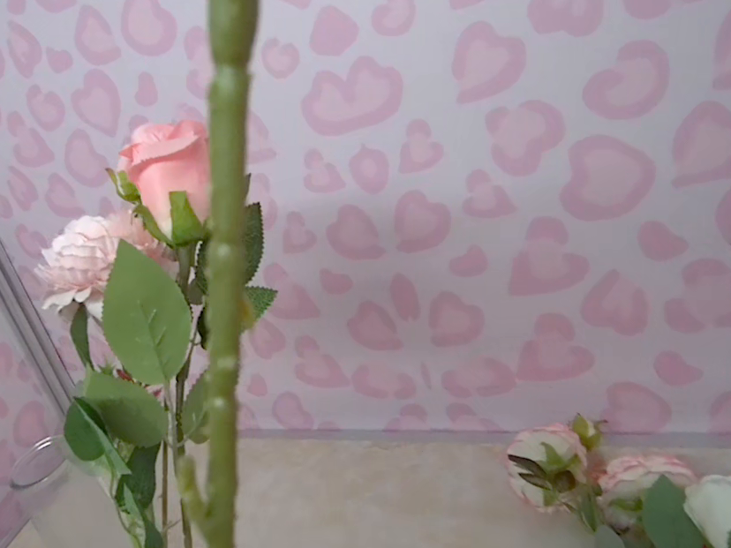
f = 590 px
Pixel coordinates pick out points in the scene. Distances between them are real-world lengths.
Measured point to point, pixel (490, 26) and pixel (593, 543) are 41.8 cm apart.
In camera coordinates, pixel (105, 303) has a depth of 26.8 cm.
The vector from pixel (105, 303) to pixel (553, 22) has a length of 43.1 cm.
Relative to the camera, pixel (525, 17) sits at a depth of 53.8 cm.
